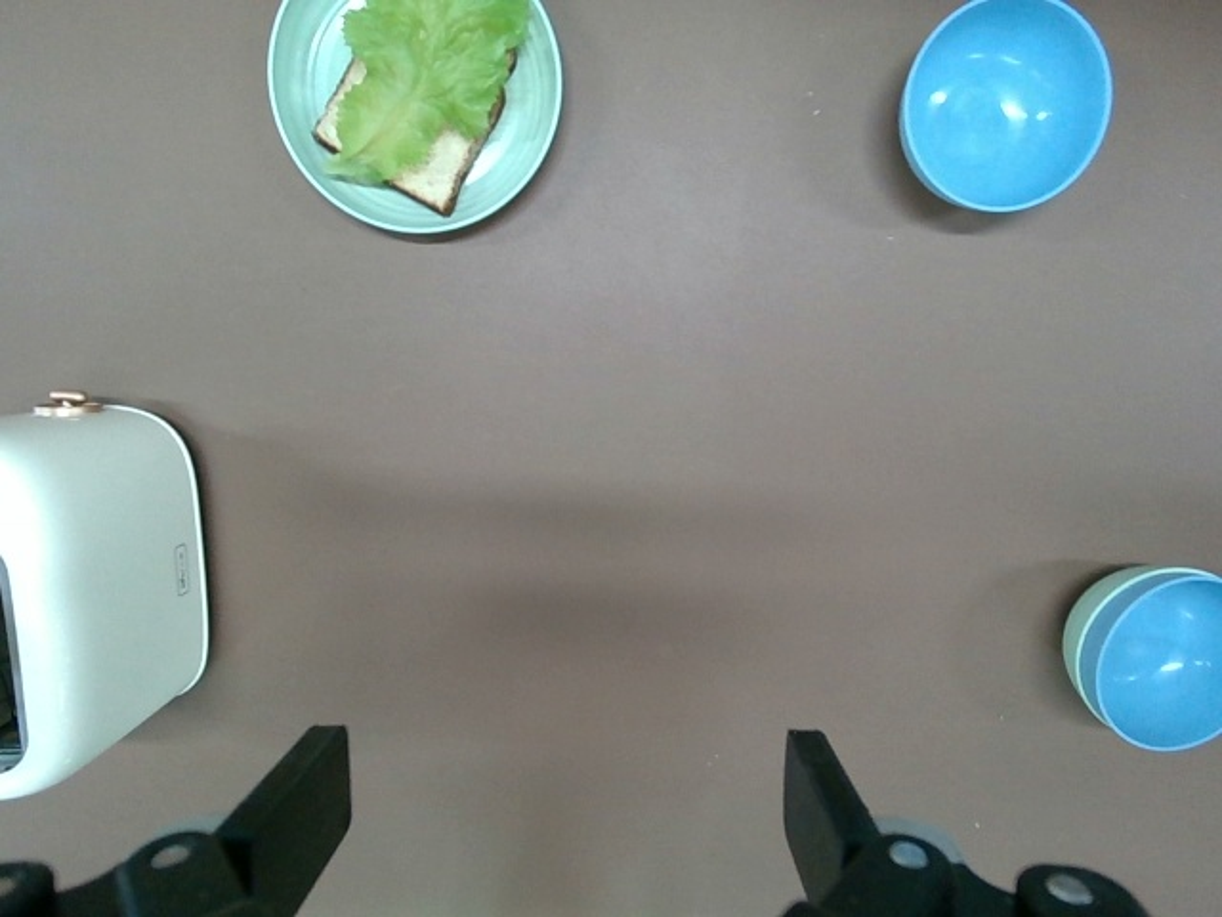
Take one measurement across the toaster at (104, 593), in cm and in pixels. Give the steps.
Physical span ≈ 23.9 cm
Opposite edges: (104, 404), (104, 749)
Span in the image = 749 - 404 = 345 px
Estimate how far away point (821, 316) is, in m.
0.55
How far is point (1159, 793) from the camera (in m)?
0.62
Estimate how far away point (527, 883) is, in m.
0.63
